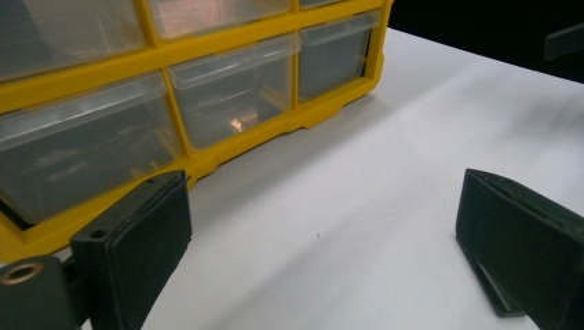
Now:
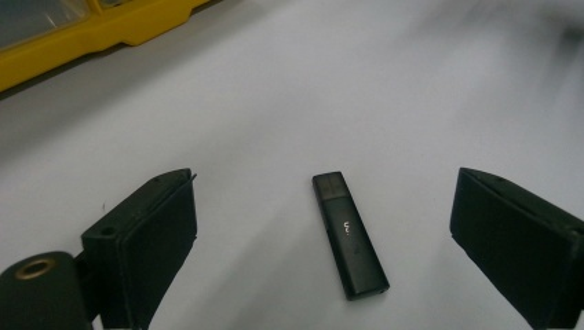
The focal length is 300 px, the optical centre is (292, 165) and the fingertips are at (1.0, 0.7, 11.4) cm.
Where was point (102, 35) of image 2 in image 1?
[295, 122]
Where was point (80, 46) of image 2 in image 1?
[282, 128]
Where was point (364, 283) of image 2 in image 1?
[510, 303]
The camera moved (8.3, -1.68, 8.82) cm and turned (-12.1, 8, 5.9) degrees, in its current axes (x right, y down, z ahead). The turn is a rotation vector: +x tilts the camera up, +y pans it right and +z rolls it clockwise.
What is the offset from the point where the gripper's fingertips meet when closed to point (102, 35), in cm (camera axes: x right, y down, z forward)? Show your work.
Match in image 1: (295, 122)
Lens distortion: small
Without the rotation = (295, 122) rotated by (12.1, -8, -5.9) degrees = (244, 56)
Parallax in x = 244 - 102 = 142 px
Pixels from centre = 244 - 292 = -48 px
Depth = (focal length * move right - pixels from centre * move ahead) / parallax = (300 * 8.3 - (-48) * 8.82) / 142 = (2490 - (-423.36)) / 142 = 2913.36 / 142 = 20.5 cm
Right of the camera: about -13.1 cm
Down from the camera: about -9.0 cm
From the fingertips = (right, down, depth) - fingertips = (-13.1, -9.0, 20.5) - (1.0, 0.7, 11.4) = (-14.1, -9.7, 9.1) cm
Would the fingertips close on that exact spot? no
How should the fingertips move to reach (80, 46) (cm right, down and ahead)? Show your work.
Match in image 1: (282, 128)
Lens distortion: small
Without the rotation = (282, 128) rotated by (12.1, -8, -5.9) degrees = (230, 63)
Parallax in x = 230 - 80 = 150 px
Pixels from centre = 230 - 292 = -62 px
Depth = (focal length * move right - pixels from centre * move ahead) / parallax = (300 * 8.3 - (-62) * 8.82) / 150 = (2490 - (-546.84)) / 150 = 3036.84 / 150 = 20.2 cm
Right of the camera: about -14.4 cm
Down from the camera: about -8.2 cm
From the fingertips = (right, down, depth) - fingertips = (-14.4, -8.2, 20.2) - (1.0, 0.7, 11.4) = (-15.4, -8.9, 8.8) cm
Would the fingertips close on that exact spot? no
